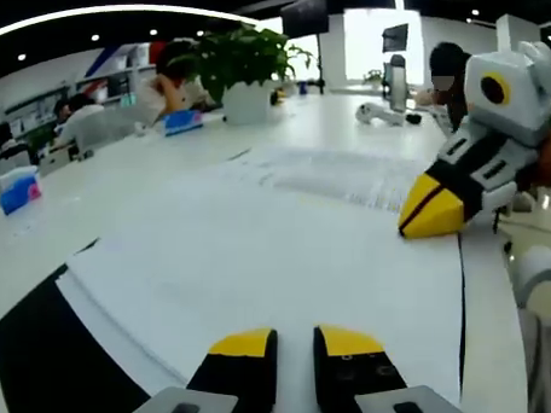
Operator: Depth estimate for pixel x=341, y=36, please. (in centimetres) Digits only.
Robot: 426.3
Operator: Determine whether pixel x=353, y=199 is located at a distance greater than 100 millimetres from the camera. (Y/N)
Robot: Y
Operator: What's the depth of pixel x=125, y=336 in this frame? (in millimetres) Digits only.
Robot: 119
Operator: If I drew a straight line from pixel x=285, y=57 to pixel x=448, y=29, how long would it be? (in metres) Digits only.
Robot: 5.437
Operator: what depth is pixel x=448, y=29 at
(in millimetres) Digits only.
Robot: 3336
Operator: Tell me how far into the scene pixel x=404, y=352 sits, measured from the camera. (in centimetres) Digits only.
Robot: 9.6
